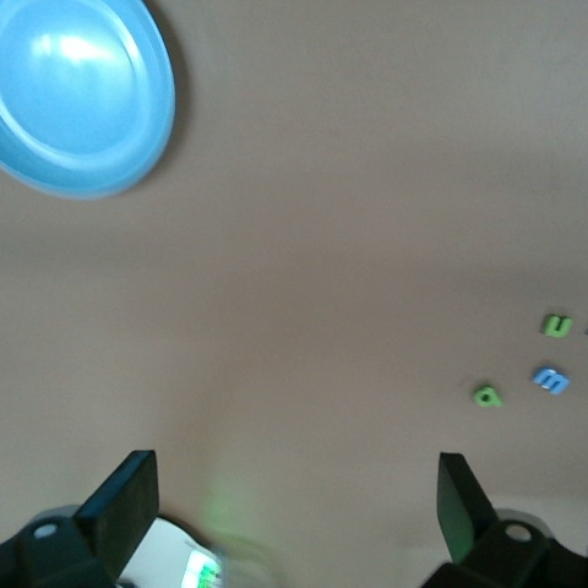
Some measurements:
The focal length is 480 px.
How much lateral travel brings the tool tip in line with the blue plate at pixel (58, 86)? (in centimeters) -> 23.2 cm to the left.
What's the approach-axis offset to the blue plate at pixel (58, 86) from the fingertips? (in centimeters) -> 27.9 cm.
